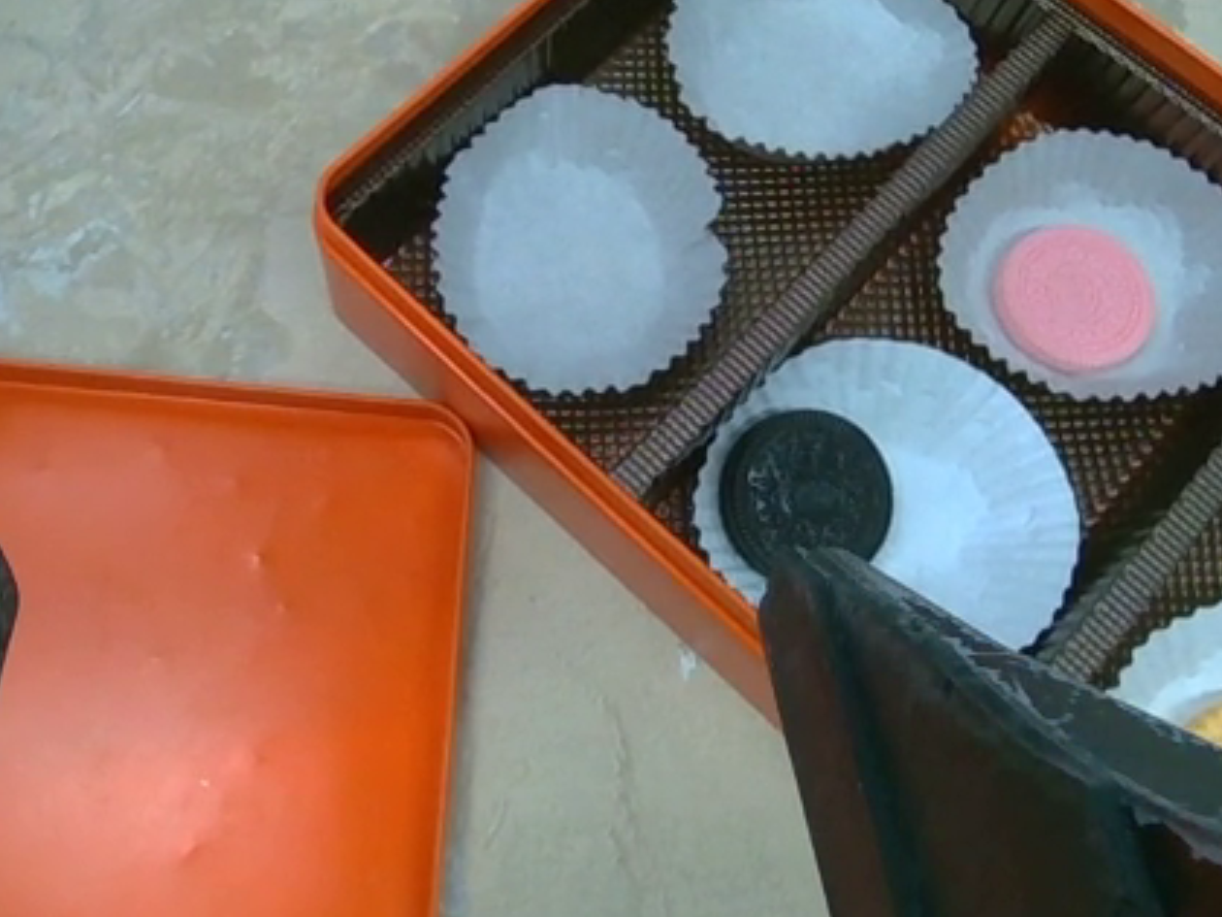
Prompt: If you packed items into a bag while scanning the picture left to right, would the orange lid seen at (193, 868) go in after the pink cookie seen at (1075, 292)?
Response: no

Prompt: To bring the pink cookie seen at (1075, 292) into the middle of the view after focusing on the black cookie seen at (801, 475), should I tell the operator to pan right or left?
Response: right

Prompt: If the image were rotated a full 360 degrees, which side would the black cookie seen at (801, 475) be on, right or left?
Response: right

